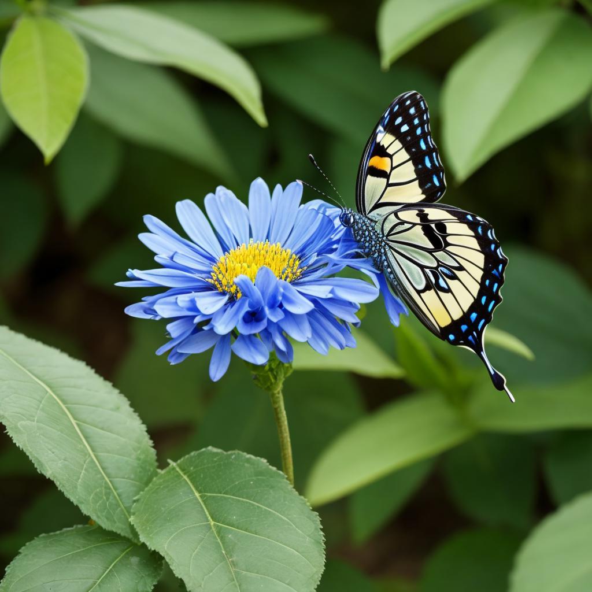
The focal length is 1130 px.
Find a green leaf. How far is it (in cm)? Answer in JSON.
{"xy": [169, 48], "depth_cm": 34.6}
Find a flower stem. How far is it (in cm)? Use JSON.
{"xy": [282, 432], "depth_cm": 25.9}
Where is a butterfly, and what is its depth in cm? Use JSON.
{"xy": [425, 232], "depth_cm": 29.4}
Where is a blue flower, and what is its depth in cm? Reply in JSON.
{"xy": [255, 278], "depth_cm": 27.1}
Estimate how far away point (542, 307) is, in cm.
40.2
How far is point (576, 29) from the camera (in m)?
0.380
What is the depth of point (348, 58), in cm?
46.8
